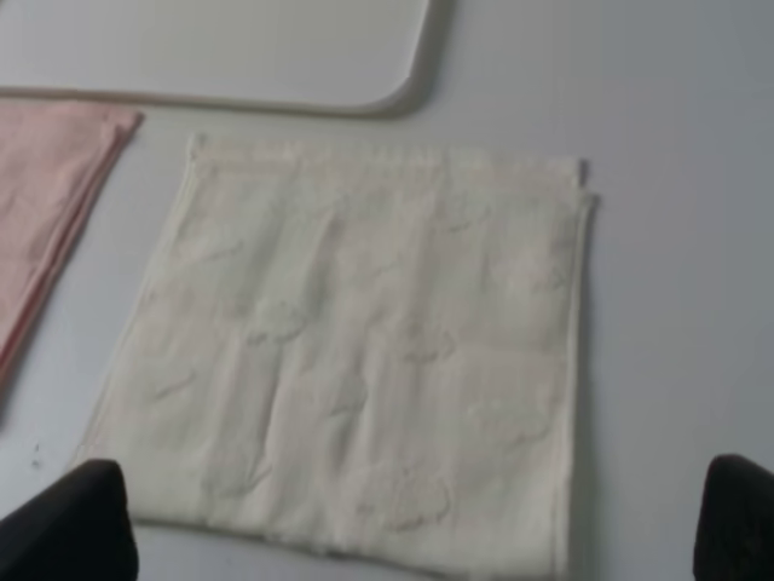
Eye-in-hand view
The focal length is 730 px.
What's the depth of the white towel at pixel (342,375) in this frame, in centimeters? Round it. 37
Which direction and how far sideways to align the fingertips with the pink towel at pixel (61,148), in centimeters? Round it. Count left as positive. +22
Still short of the pink towel at pixel (61,148) after the jaws advance 50 centimeters straight ahead? No
The white towel at pixel (342,375) right of the gripper? No
